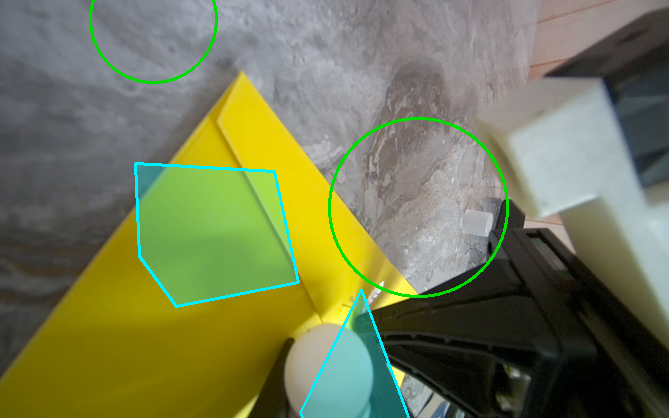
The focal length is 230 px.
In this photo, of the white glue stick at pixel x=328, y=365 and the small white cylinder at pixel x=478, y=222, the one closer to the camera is the white glue stick.
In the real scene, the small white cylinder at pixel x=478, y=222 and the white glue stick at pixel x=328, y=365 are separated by 10.1 inches, point to point.
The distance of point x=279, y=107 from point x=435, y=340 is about 4.4 inches.
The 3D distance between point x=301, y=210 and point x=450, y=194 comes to 7.2 inches.
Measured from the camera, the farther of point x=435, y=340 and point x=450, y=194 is point x=450, y=194.
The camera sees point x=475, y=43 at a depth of 8.2 inches.
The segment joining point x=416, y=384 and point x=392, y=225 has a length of 7.3 inches.
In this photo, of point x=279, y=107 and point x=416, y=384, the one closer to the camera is point x=279, y=107.
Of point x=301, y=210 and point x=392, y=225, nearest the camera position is point x=301, y=210.
